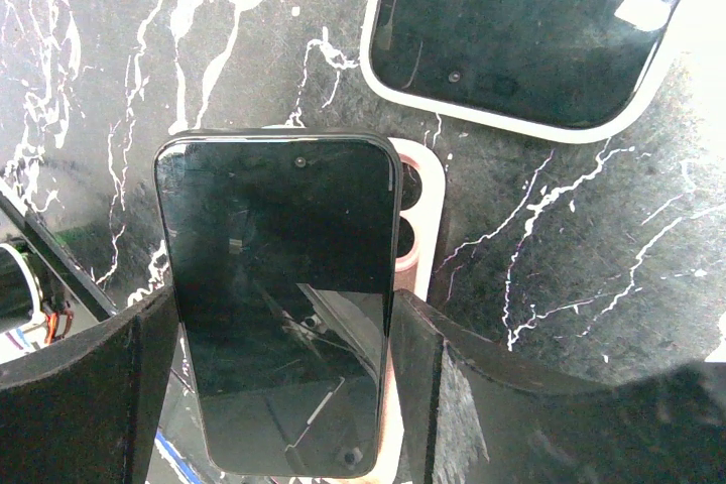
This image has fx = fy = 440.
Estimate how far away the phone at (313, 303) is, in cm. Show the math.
True span ≈ 6.8 cm
Edges: (176, 300), (390, 306)
Span in the image = √((390 − 176)² + (306 − 300)²) = 214 px
Distance = focal length × true span / span in the image = 440 × 6.8 / 214 = 14.0 cm
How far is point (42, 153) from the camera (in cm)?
28.3
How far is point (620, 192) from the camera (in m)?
0.114
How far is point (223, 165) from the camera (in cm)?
12.0
